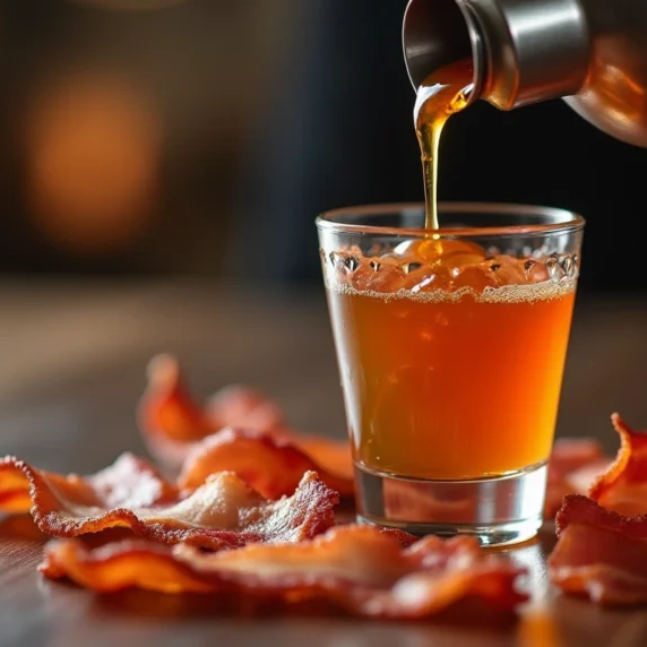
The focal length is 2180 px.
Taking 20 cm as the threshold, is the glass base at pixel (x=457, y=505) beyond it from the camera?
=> Yes
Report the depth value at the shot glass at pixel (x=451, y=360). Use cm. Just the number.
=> 40
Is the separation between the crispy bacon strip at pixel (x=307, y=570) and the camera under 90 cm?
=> Yes
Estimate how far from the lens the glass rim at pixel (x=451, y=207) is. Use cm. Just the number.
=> 44
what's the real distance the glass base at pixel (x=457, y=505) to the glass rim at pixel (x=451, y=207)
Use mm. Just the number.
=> 66
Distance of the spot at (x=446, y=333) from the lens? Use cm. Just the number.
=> 40
